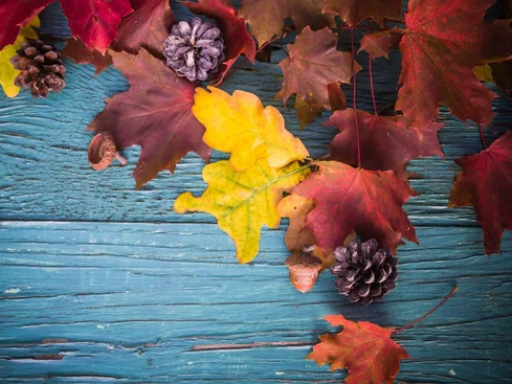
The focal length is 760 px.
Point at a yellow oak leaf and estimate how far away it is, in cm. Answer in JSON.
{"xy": [243, 200], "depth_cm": 44.5}
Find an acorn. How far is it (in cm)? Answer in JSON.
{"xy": [303, 270], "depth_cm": 45.5}
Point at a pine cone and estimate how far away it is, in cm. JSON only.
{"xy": [364, 271], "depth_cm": 44.1}
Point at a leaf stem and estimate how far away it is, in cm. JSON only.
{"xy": [354, 97], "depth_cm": 44.7}
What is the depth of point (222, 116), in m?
0.422
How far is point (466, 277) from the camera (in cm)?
48.1
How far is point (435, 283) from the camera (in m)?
0.481
